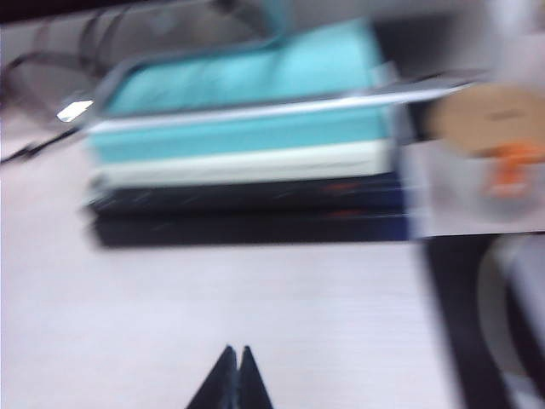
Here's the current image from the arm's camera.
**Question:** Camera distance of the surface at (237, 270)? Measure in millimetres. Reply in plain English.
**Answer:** Looks like 335 millimetres.

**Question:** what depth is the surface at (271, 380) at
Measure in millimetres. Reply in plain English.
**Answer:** Estimated at 264 millimetres.

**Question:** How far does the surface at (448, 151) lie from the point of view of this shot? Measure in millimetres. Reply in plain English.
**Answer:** 307 millimetres, roughly.

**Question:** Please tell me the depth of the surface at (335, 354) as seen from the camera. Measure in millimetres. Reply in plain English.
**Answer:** 269 millimetres from the camera.

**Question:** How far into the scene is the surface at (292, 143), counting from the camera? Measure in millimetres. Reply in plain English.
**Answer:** It's roughly 323 millimetres from the lens.

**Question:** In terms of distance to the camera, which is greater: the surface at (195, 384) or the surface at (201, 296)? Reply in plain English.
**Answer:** The surface at (201, 296) is further.

